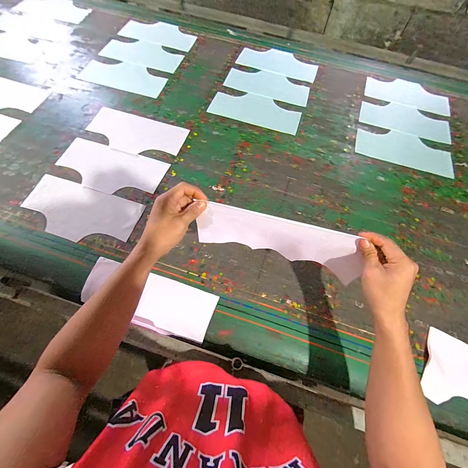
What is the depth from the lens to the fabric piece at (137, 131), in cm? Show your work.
Edges: (90, 122), (181, 147)
Actual size parallel to the image plane ~ 29.8 cm
Size in pixels = sqrt((181 - 90)**2 + (147 - 122)**2) = 94 px
Focal length ~ 250 px
Distance = focal length * actual size / size in pixels = 250 * 29.8 / 94 = 79.3 cm
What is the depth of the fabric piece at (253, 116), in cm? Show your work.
Edges: (213, 98), (299, 122)
Actual size parallel to the image plane ~ 30.7 cm
Size in pixels = sqrt((299 - 213)**2 + (122 - 98)**2) = 89 px
Distance = focal length * actual size / size in pixels = 250 * 30.7 / 89 = 86.2 cm
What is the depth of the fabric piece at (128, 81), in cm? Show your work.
Edges: (86, 66), (164, 86)
Actual size parallel to the image plane ~ 30.0 cm
Size in pixels = sqrt((164 - 86)**2 + (86 - 66)**2) = 81 px
Distance = focal length * actual size / size in pixels = 250 * 30.0 / 81 = 92.6 cm
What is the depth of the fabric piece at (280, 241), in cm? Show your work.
Edges: (197, 217), (362, 264)
Actual size parallel to the image plane ~ 31.1 cm
Size in pixels = sqrt((362 - 197)**2 + (264 - 217)**2) = 172 px
Distance = focal length * actual size / size in pixels = 250 * 31.1 / 172 = 45.2 cm
